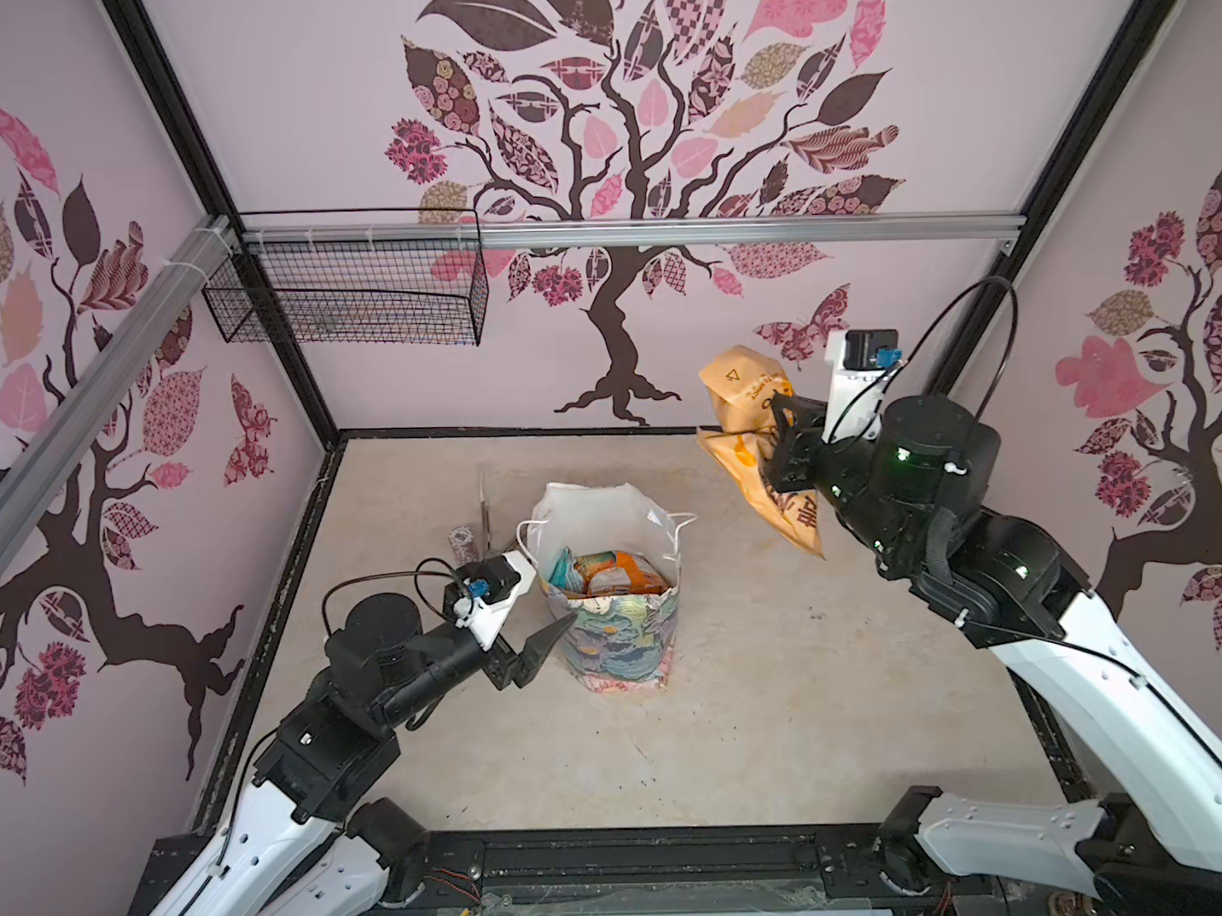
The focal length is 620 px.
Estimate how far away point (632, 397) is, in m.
1.23
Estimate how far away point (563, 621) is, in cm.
62.2
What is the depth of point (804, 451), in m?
0.52
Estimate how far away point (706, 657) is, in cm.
93.9
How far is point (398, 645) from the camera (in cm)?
47.6
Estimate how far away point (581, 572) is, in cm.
93.1
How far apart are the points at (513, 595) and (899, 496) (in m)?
0.32
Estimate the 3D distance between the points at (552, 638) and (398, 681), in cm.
15.1
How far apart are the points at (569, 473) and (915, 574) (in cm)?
77.6
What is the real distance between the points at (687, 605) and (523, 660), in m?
0.46
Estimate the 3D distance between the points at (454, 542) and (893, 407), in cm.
73.0
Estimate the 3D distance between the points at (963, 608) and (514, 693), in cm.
65.6
